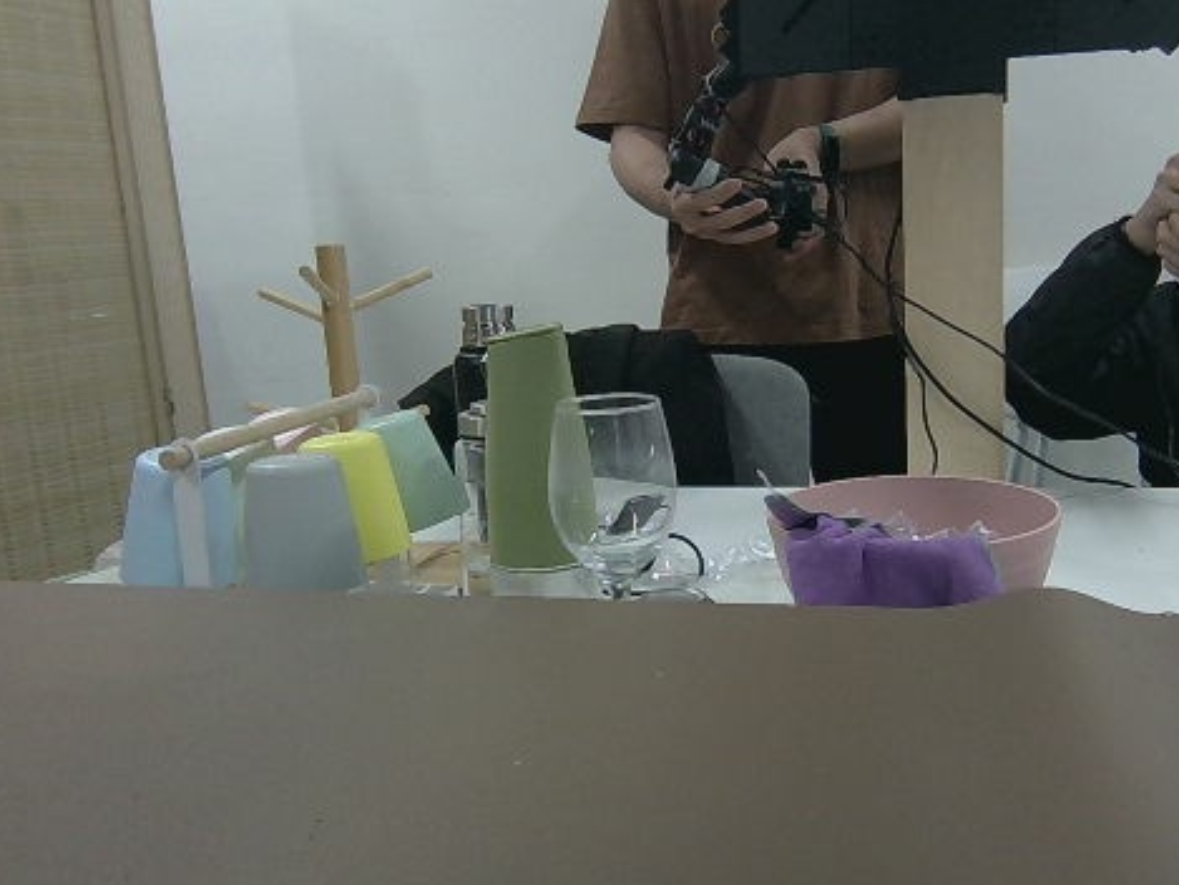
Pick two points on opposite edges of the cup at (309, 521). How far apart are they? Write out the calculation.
Physical size ≈ 6.5 cm
Endpoints: (242, 521), (353, 521)
Size in the image = 353 − 242 = 111 px
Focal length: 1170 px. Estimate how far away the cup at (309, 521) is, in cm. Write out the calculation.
Distance from the camera = focal length × physical size ÷ size in the image = 1170 × 6.5 ÷ 111 = 68.5 cm
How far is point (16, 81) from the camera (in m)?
1.634
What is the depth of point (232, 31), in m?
2.572
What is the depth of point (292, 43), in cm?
255.9
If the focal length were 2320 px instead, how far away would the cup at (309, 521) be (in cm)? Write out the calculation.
Distance from the camera = focal length × physical size ÷ size in the image = 2320 × 6.5 ÷ 111 = 135.9 cm
